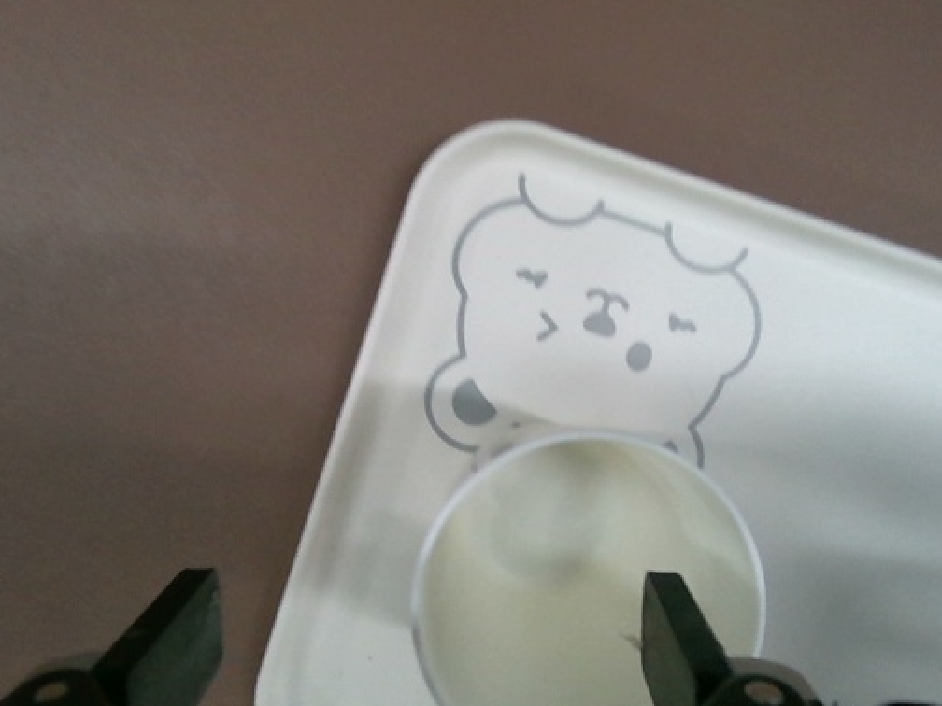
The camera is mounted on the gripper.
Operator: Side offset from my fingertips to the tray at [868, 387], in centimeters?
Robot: right by 14.0cm
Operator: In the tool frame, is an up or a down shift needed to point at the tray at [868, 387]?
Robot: up
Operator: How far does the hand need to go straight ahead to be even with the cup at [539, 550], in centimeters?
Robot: about 6.5cm
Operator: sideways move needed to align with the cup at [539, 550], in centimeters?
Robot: right by 3.0cm
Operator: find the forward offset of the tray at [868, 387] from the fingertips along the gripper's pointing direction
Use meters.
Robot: about 0.079m
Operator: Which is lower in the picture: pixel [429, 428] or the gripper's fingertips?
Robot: the gripper's fingertips
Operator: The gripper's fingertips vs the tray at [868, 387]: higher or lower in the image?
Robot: lower
